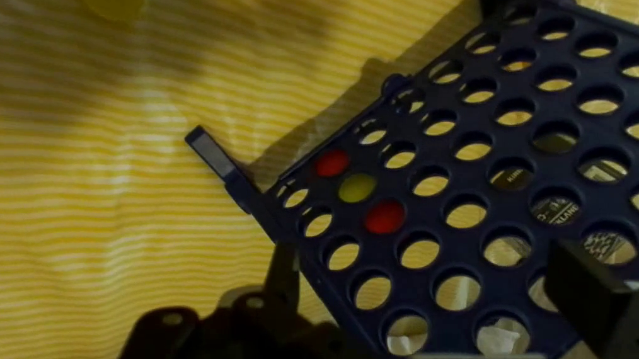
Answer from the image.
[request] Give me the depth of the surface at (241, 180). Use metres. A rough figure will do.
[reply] 0.33 m
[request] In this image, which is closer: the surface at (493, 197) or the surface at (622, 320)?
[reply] The surface at (622, 320)
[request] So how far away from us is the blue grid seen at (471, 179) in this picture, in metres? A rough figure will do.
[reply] 0.27 m
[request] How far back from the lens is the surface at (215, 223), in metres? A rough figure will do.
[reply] 0.37 m
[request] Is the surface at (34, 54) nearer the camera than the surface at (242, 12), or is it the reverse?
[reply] The surface at (34, 54)
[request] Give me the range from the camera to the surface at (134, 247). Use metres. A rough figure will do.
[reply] 0.34 m
